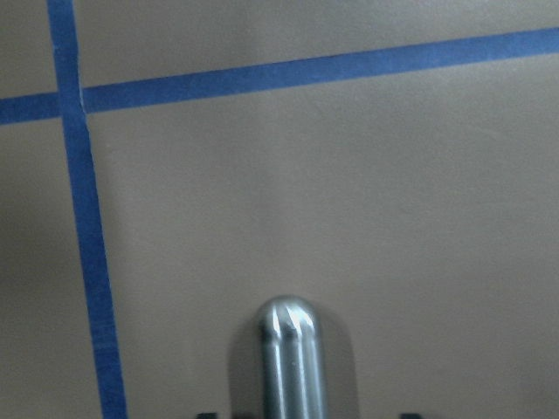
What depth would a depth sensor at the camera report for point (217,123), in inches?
Looking through the camera, point (217,123) is about 6.1 inches away.
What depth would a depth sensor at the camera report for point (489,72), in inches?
Looking through the camera, point (489,72) is about 6.1 inches away.
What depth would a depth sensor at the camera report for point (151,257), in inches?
Looking through the camera, point (151,257) is about 6.1 inches away.
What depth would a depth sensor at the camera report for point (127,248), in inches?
Looking through the camera, point (127,248) is about 6.1 inches away.
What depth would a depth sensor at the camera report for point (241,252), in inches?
Looking through the camera, point (241,252) is about 6.1 inches away.
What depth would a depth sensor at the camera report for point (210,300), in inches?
Looking through the camera, point (210,300) is about 6.1 inches away.
